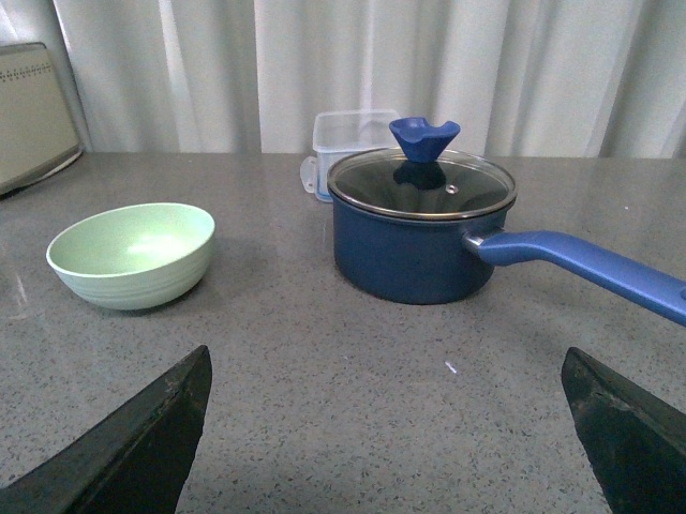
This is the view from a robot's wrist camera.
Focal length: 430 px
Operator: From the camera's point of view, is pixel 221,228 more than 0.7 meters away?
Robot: no
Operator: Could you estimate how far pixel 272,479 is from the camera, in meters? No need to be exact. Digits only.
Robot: 0.23
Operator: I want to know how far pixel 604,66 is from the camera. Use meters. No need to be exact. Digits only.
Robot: 0.66
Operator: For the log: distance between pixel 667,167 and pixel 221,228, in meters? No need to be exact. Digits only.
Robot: 0.70
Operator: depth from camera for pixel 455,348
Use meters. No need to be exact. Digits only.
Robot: 0.32
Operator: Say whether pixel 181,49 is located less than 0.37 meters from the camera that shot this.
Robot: no
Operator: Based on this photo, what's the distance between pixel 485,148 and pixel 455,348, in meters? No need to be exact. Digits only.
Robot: 0.52
